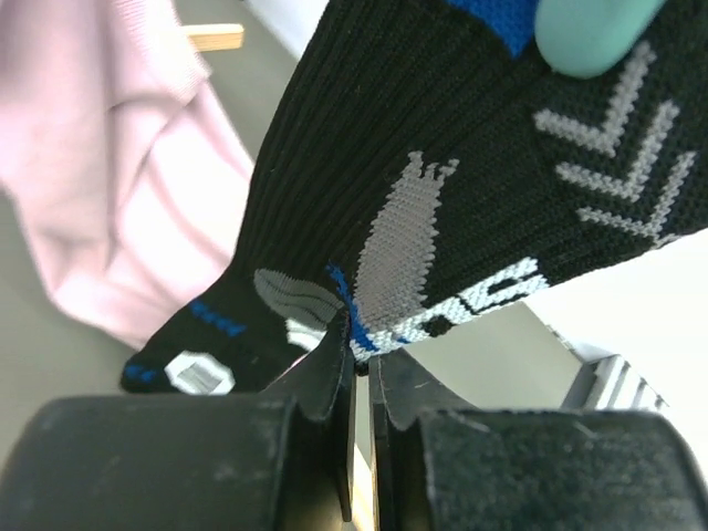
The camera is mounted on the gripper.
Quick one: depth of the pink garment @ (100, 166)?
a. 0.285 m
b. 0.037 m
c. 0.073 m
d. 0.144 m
a

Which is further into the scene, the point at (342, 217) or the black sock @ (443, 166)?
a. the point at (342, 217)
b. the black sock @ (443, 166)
a

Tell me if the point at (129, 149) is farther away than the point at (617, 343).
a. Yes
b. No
b

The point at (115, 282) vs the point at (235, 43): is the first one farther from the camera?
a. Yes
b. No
b

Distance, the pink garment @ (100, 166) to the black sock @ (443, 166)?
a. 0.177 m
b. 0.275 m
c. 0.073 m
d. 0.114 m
b

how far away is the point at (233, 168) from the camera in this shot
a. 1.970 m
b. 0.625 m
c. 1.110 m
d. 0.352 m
d

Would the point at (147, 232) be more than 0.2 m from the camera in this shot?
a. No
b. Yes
b

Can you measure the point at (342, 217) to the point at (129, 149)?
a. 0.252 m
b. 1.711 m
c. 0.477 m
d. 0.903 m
a

